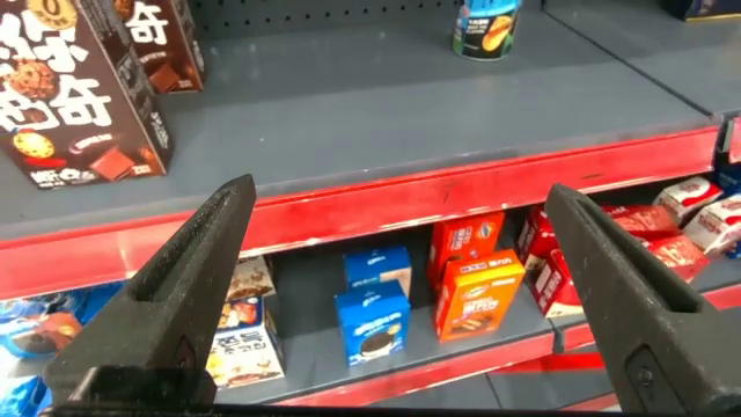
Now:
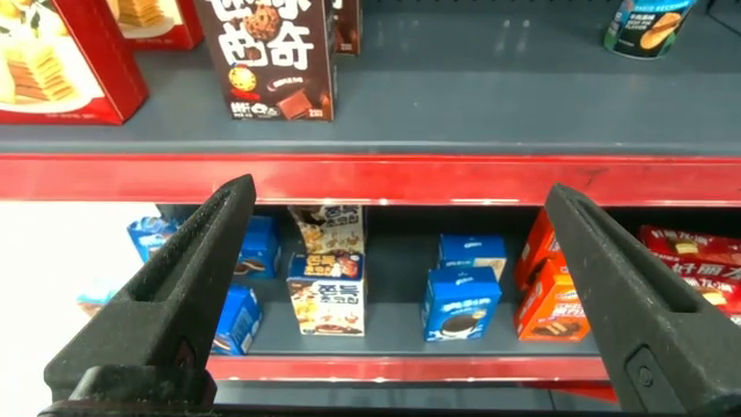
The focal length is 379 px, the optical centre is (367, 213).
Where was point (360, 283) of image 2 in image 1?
[261, 327]
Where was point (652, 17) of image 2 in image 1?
[486, 21]
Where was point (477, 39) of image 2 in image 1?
[333, 58]
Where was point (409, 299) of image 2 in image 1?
[326, 325]
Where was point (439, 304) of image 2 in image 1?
[350, 329]
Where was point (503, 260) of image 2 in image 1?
[408, 269]
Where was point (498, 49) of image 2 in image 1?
[353, 65]
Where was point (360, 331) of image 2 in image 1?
[278, 373]
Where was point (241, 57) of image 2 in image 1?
[21, 121]
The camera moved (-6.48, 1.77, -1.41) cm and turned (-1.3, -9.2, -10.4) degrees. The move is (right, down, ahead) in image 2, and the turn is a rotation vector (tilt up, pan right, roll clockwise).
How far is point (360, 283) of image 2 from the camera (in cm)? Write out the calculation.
Same point in image 1: (261, 327)
Lens distortion: small
With the camera's turn undone = (261, 327) rotated by (1.3, 9.2, 10.4) degrees = (307, 299)
Disparity in x = 307 − 360 = -53 px
Pixels from centre = 307 − 367 = -60 px
Depth = (focal length × move right − pixels from centre × move ahead) ÷ disparity = (379 × (-6.48) − (-60) × (-1.41)) ÷ (-53) = (-2455.92 − 84.6) ÷ (-53) = -2540.52 ÷ (-53) = 47.9 cm
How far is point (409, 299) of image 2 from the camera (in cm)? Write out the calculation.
Same point in image 1: (326, 325)
Lens distortion: small
With the camera's turn undone = (326, 325) rotated by (1.3, 9.2, 10.4) degrees = (368, 311)
Disparity in x = 368 − 409 = -41 px
Pixels from centre = 368 − 367 = 1 px
Depth = (focal length × move right − pixels from centre × move ahead) ÷ disparity = (379 × (-6.48) − 1 × (-1.41)) ÷ (-41) = (-2455.92 − (-1.41)) ÷ (-41) = -2454.51 ÷ (-41) = 59.9 cm
